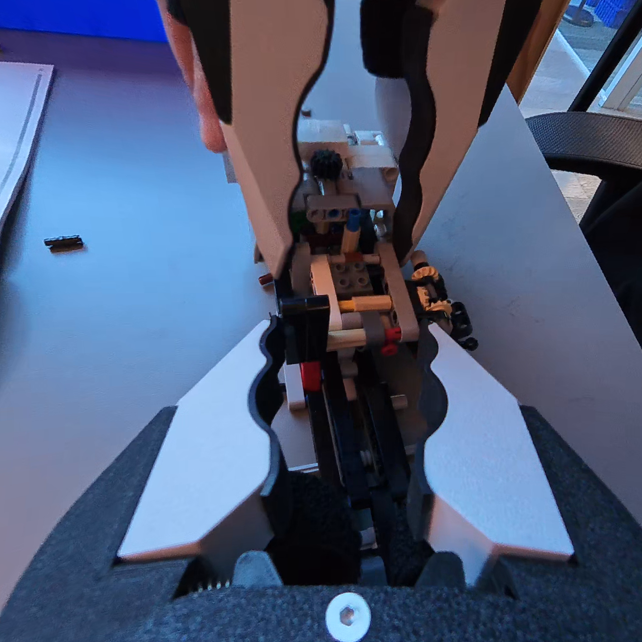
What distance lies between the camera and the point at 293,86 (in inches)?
4.47

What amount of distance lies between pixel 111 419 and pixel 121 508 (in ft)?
0.370

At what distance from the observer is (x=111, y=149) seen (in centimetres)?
26.7

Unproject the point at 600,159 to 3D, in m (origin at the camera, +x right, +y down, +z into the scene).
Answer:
(0.301, -0.169, 0.387)

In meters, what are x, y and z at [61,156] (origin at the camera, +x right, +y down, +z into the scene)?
(-0.159, -0.099, 0.260)

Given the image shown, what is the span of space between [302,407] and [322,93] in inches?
10.87

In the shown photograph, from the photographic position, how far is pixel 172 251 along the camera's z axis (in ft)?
0.730

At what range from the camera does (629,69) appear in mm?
1816

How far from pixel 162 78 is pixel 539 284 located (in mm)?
318

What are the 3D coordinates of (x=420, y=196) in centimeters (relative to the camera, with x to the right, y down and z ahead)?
(4.0, -4.7, 14.6)

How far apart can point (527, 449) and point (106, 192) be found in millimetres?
264

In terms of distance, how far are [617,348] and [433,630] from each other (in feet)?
0.758

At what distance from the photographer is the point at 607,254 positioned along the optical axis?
13.50 inches

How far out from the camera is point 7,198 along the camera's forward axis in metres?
0.227

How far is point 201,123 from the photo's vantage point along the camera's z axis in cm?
15.1

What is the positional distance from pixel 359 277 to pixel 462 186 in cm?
17.1

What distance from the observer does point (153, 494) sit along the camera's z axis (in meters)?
0.070

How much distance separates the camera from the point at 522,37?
119 mm
